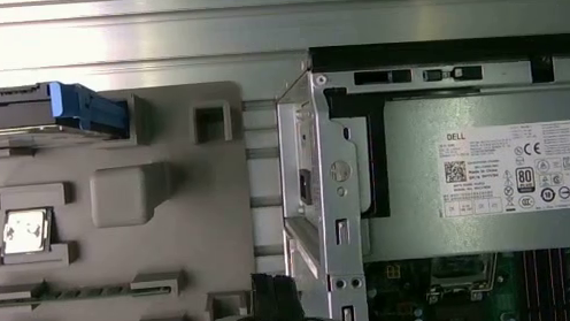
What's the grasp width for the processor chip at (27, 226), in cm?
I'd put it at 3cm.

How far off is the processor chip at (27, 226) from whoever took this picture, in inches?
Approximately 14in.

